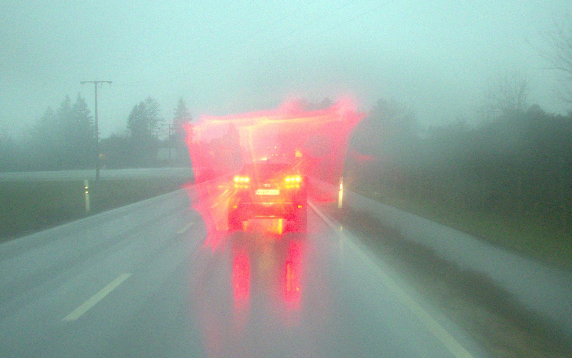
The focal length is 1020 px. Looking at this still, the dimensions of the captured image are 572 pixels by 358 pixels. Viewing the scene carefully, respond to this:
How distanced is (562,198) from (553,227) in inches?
34.4

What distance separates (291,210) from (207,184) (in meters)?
1.85

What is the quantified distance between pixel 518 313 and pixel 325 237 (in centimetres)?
1044

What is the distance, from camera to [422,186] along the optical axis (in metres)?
48.2

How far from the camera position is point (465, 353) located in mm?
8271

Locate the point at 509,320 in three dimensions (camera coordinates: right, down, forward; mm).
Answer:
(2415, 1542, 10950)

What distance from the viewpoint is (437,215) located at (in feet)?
113

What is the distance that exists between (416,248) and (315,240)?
282 cm

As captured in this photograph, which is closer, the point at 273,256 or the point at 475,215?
the point at 273,256

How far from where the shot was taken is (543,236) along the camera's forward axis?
2433 cm

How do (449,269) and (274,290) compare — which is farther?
(274,290)

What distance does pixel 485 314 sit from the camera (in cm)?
1118

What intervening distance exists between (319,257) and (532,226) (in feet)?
26.3

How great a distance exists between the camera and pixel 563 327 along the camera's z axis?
9.97 m

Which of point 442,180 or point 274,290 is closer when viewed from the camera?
point 274,290

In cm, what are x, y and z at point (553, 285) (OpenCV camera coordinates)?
(395, 160, 1498)

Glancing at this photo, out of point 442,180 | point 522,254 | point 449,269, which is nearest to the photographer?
point 449,269

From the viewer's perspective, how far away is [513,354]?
864cm

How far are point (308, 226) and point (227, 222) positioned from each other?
1725mm

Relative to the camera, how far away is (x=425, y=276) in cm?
1442

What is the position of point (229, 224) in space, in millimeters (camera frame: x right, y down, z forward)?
(-1141, 1021, 21483)

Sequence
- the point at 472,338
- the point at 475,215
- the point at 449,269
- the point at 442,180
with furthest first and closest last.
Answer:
the point at 442,180
the point at 475,215
the point at 449,269
the point at 472,338

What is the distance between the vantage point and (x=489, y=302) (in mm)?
12006
